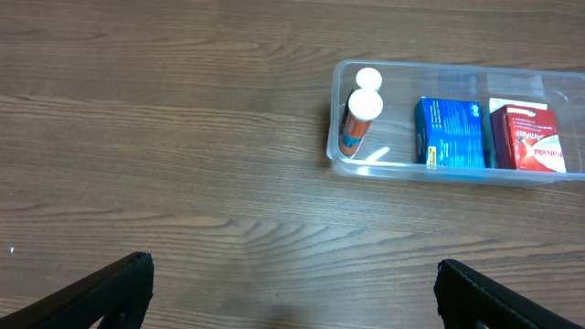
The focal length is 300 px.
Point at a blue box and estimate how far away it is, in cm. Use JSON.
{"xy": [448, 119], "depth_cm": 40.6}
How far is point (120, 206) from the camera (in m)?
0.41
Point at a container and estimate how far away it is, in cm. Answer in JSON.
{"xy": [473, 83], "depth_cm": 38.0}
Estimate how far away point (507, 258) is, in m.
0.40
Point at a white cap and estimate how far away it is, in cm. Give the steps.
Pixel: (366, 104)
Edge pixels: (353, 92), (377, 116)
Apparent span = sqrt((377 - 353)^2 + (116 - 92)^2) = 34 px
Actual span ≈ 3.4 cm
Distance = focal length * actual span / apparent span = 300 * 3.4 / 34 = 30.0 cm
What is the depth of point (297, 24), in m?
0.49
